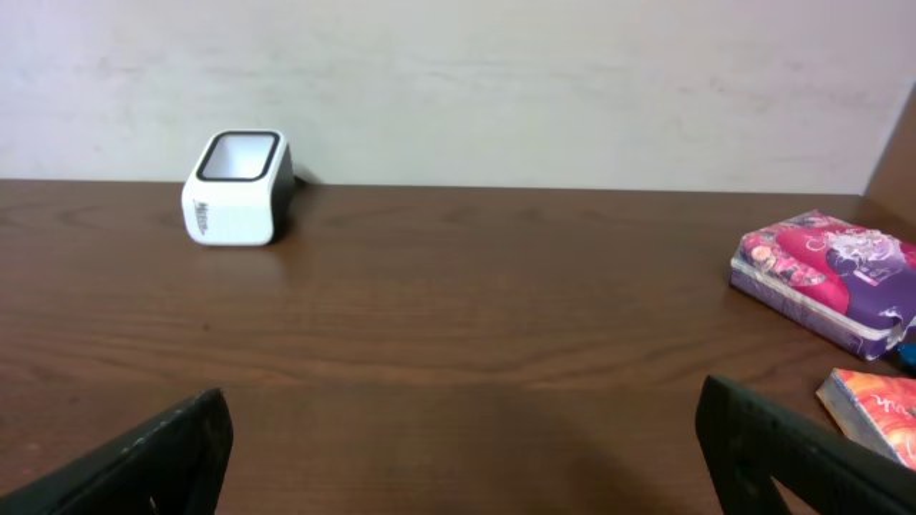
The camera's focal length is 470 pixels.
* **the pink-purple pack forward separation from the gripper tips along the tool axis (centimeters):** 25
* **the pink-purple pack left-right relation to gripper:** right
